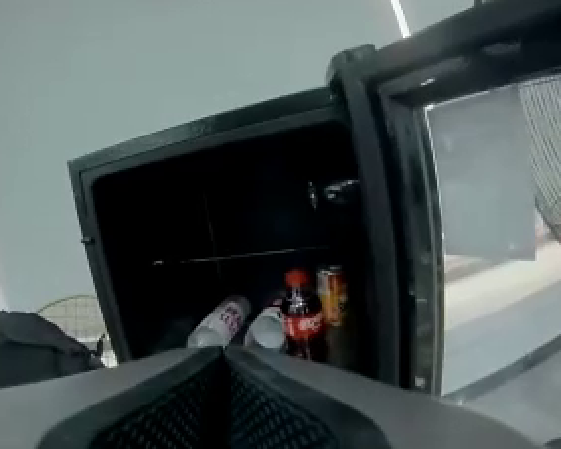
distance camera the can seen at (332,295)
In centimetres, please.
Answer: 59.0 centimetres
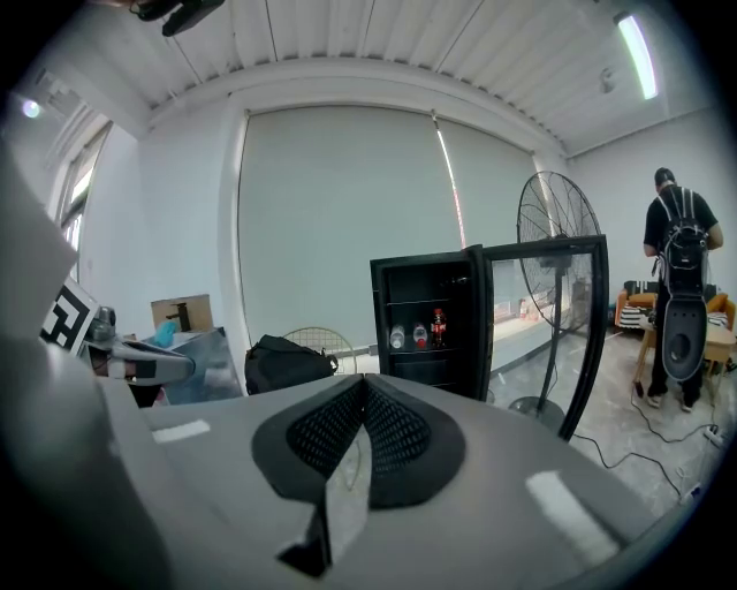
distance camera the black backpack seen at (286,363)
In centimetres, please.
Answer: 77.9 centimetres
